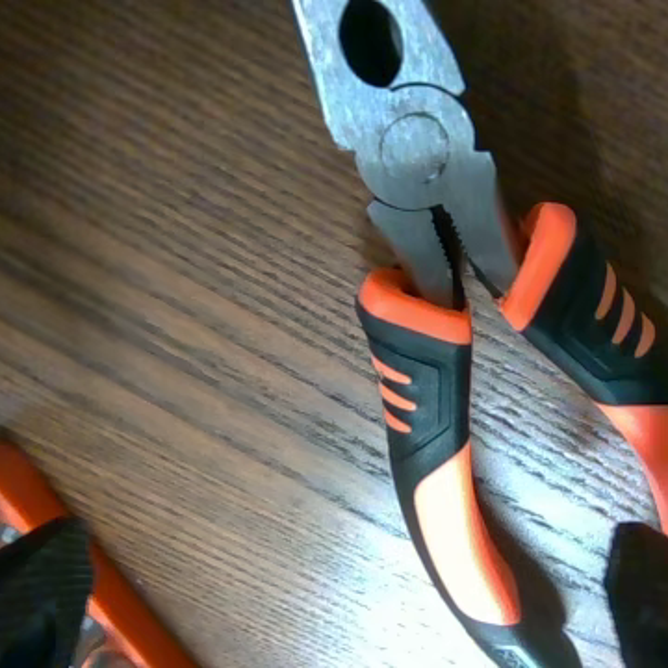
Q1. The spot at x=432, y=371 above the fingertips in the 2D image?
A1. yes

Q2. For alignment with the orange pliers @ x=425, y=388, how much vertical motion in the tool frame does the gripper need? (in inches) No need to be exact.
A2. up by 1 inch

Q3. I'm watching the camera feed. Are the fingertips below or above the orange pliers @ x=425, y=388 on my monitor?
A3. below

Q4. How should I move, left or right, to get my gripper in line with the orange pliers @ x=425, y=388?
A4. right

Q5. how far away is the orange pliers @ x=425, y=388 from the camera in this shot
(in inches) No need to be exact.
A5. ~4 inches

